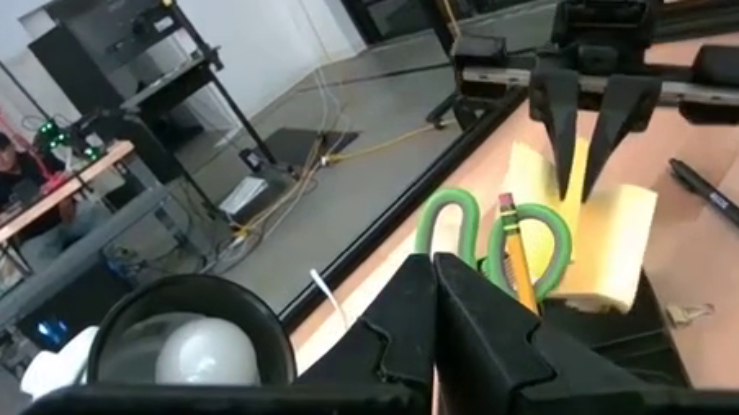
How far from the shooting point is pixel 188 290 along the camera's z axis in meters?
0.31

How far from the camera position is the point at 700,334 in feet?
1.05

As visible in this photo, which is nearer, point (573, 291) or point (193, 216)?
point (573, 291)

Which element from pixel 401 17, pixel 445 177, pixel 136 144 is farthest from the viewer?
pixel 401 17

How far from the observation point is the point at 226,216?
345.8 cm

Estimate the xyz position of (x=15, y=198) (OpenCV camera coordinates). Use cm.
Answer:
(-207.4, -5.4, 306.7)

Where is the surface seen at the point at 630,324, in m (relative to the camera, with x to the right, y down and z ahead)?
(0.160, 0.072, 0.328)

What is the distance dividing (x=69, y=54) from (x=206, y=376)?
11.546ft

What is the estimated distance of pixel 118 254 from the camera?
3.13m

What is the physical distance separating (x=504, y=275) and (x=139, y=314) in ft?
0.66

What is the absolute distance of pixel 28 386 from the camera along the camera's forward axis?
0.31 metres

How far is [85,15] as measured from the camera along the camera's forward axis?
3120mm

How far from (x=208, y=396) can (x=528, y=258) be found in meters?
0.27

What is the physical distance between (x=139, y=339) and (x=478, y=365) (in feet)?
0.92

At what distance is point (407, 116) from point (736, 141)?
3086 mm

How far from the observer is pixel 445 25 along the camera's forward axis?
315.7 cm

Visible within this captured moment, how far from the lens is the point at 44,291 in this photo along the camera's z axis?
2721mm

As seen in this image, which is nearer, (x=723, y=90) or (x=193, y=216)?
(x=723, y=90)

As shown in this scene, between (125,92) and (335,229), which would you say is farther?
(125,92)

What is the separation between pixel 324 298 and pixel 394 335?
497 mm

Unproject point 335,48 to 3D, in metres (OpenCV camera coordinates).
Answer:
(-0.326, -1.546, 5.060)

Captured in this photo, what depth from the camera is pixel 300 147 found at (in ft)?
13.37

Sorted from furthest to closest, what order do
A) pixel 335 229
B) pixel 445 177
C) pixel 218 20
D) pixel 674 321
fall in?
pixel 218 20, pixel 335 229, pixel 445 177, pixel 674 321
